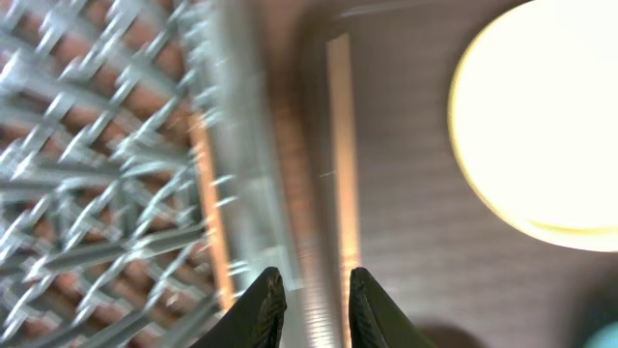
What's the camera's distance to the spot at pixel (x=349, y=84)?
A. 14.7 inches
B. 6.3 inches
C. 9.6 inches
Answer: C
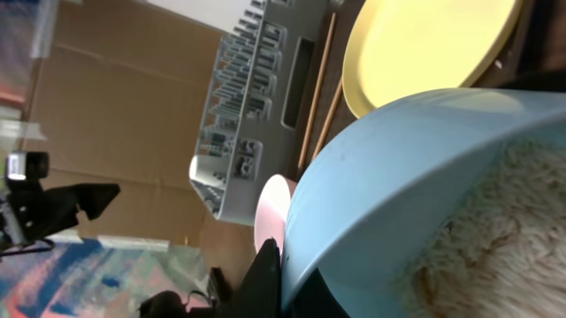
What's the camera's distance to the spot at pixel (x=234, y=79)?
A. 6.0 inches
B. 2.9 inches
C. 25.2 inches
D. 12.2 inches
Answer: C
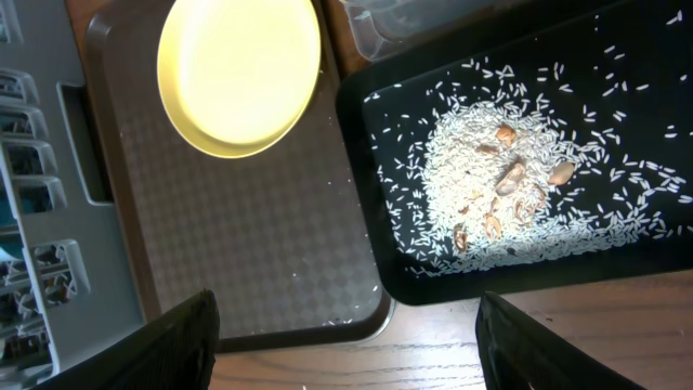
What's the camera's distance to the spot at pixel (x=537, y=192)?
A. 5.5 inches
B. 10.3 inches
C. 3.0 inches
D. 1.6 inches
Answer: B
